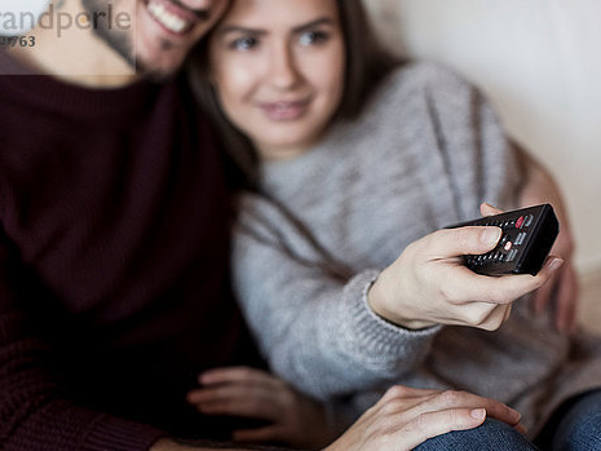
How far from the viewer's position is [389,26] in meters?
1.26

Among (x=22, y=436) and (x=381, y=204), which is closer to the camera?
(x=22, y=436)

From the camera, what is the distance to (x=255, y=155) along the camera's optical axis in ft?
3.81

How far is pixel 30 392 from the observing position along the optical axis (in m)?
0.79

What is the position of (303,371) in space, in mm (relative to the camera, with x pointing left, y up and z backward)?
(-3, -170, -939)

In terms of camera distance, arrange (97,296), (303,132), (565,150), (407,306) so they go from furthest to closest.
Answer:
(565,150) → (303,132) → (97,296) → (407,306)

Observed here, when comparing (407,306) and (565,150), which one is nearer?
(407,306)

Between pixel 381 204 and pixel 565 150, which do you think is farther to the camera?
pixel 565 150

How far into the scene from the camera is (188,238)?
99 centimetres

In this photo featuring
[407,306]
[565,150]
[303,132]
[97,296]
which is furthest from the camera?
[565,150]

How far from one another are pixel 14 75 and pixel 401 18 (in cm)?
61

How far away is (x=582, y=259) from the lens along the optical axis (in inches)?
52.4

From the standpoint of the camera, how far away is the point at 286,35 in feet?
3.30

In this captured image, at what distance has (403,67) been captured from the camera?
1141mm

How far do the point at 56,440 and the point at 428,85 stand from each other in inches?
25.5

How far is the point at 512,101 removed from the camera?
124 centimetres

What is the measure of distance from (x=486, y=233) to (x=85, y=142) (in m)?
0.51

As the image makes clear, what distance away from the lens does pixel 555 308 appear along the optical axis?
1.03 meters

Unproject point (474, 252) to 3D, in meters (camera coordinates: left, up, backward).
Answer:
(-0.14, -0.02, -0.63)

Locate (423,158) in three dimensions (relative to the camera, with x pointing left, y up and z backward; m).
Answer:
(-0.16, 0.09, -1.04)

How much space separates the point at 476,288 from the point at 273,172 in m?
0.57

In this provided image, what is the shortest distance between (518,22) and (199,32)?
54cm

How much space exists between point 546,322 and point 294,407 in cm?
33
